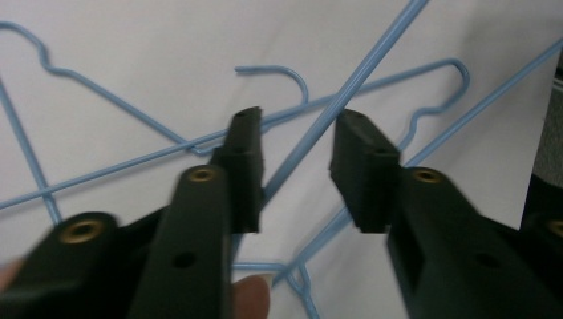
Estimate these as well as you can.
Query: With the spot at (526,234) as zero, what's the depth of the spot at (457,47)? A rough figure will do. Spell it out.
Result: Nineteen centimetres.
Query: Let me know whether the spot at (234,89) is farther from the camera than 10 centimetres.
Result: Yes.
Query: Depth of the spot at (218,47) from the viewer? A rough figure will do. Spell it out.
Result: Twenty-four centimetres.
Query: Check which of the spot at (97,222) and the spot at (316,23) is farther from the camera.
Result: The spot at (316,23).
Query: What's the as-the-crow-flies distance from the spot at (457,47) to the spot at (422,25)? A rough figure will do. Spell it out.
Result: Four centimetres.
